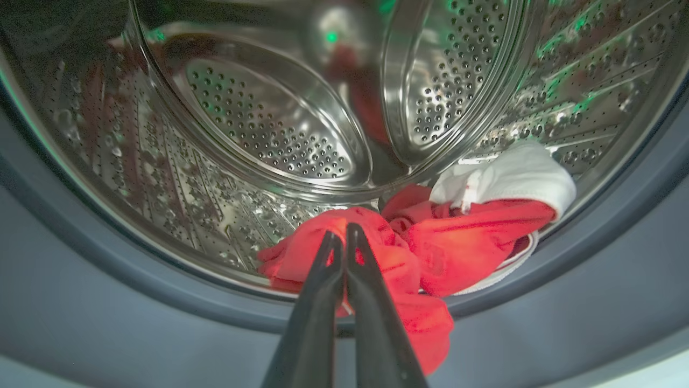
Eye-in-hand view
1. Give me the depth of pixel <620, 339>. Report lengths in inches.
approximately 4.5 in
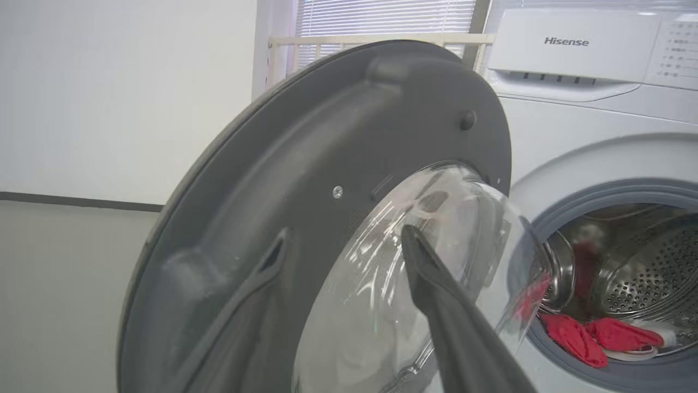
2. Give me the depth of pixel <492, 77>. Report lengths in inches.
approximately 16.1 in
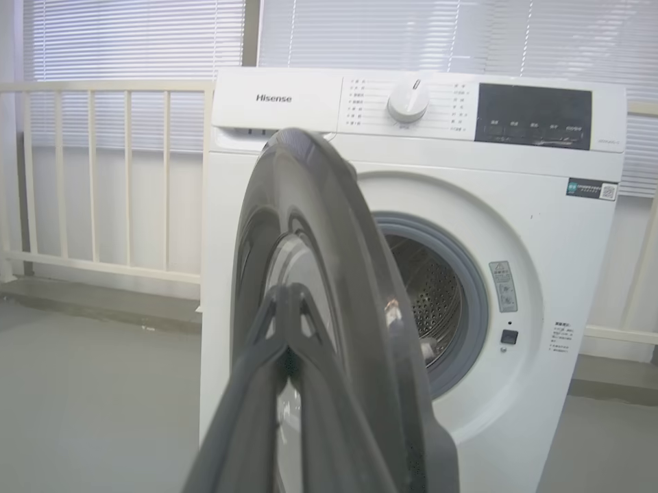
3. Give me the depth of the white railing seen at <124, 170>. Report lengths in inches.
approximately 52.0 in
